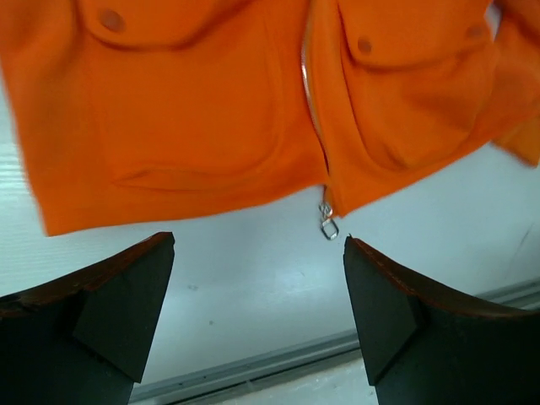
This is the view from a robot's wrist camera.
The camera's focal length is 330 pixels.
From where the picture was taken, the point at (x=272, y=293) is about 33.6 cm away.
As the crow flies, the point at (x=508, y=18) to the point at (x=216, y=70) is 39.2 cm.
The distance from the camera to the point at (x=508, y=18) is 41.8 cm.
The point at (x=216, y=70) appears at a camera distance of 28.9 cm.
